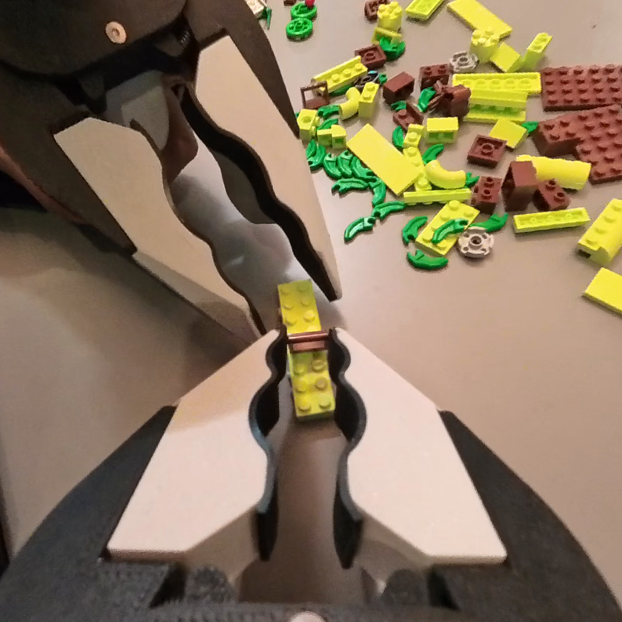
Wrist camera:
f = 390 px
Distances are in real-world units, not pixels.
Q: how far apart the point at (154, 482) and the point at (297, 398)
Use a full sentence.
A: distance from the point at (154, 482) to the point at (297, 398) is roughly 8.8 cm
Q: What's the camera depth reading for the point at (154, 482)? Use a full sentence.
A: From where the picture was taken, the point at (154, 482) is about 7.1 cm away.
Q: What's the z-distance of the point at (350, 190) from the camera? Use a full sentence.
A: The distance between the lens and the point at (350, 190) is 22.4 cm.
